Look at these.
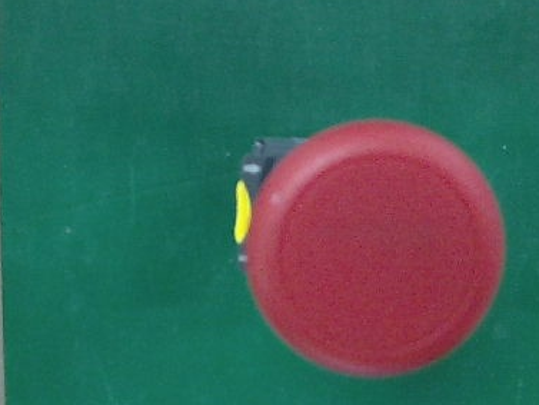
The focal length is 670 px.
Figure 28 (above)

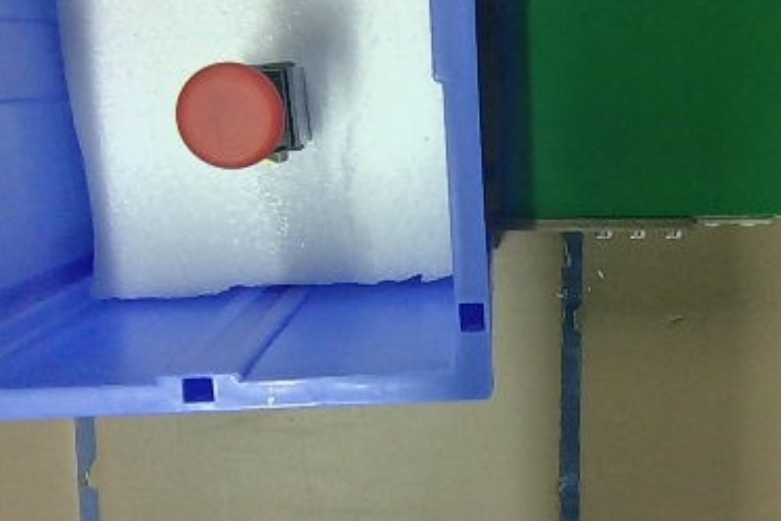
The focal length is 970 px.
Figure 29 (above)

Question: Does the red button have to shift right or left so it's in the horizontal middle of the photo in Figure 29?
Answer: Right

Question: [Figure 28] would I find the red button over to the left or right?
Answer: Right

